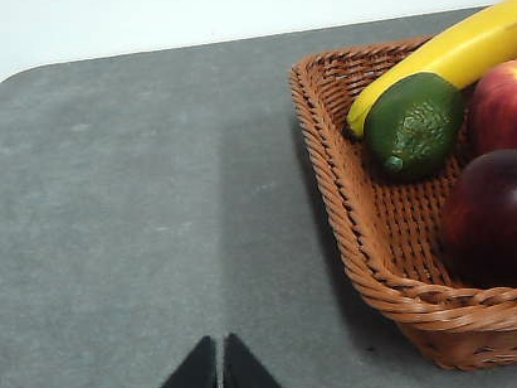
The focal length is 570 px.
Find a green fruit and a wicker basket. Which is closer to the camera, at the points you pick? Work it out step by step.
Green fruit: at (414, 122), depth ≈ 33.5 cm
Wicker basket: at (464, 326), depth ≈ 20.3 cm
Compare the depths: 20.3 < 33.5
Closer to the camera: wicker basket
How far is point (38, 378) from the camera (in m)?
0.28
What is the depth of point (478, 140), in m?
0.33
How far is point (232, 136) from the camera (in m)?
0.48
